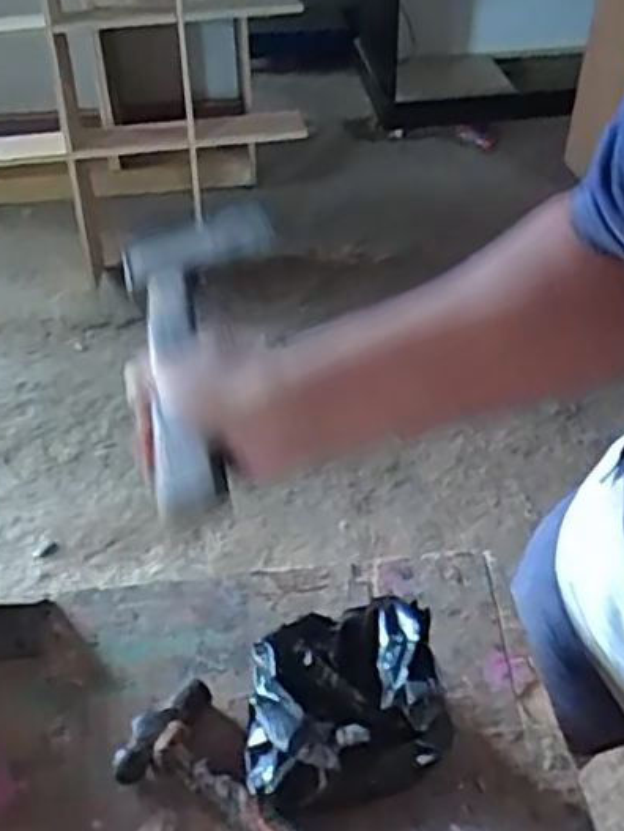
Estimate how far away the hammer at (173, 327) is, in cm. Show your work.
Opposite edges: (181, 224), (219, 505)
True size parallel to the image plane ≈ 20.4 cm
Size in pixels = √((219 − 181)² + (505 − 224)²) = 284 px
Focal length ≈ 900 px
Depth = focal length × true size / size in pixels = 900 × 20.4 / 284 = 64.6 cm
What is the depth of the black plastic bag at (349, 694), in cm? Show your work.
Opposite edges: (347, 609), (347, 805)
True size parallel to the image plane ≈ 12.1 cm
Size in pixels = 805 − 609 = 196 px
Depth = focal length × true size / size in pixels = 900 × 12.1 / 196 = 55.6 cm
